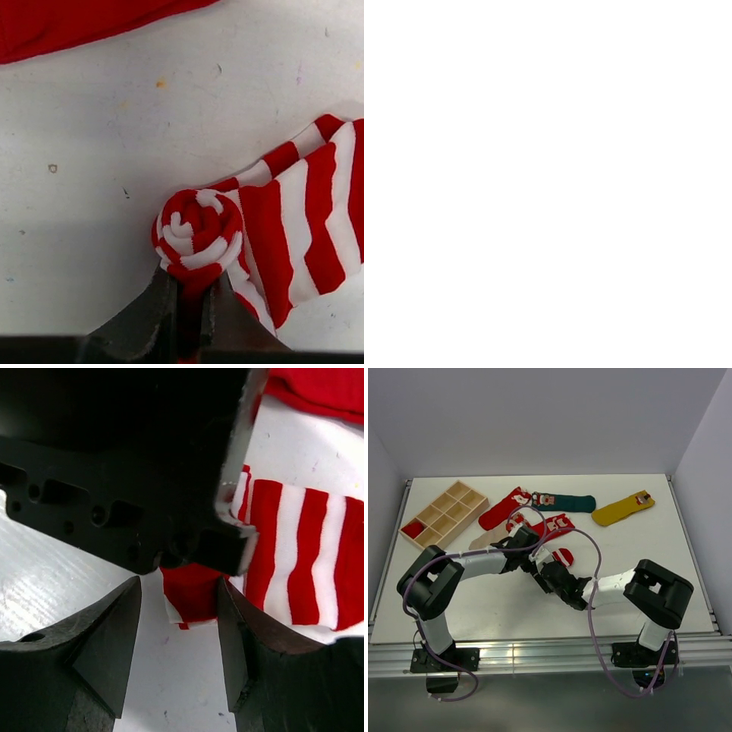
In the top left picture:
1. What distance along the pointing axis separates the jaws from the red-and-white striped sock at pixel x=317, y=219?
3.2 cm
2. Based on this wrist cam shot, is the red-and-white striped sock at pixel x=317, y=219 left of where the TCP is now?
No
